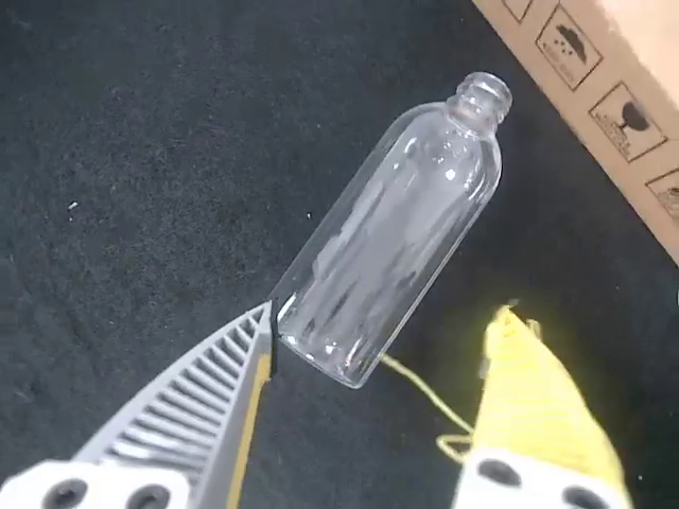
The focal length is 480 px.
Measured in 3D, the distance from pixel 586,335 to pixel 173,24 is 0.207 metres.
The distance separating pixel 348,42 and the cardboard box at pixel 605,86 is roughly 0.098 metres.
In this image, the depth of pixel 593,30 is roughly 0.145 metres.
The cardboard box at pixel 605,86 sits 0.156 metres from the camera.
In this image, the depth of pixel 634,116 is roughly 0.151 metres.
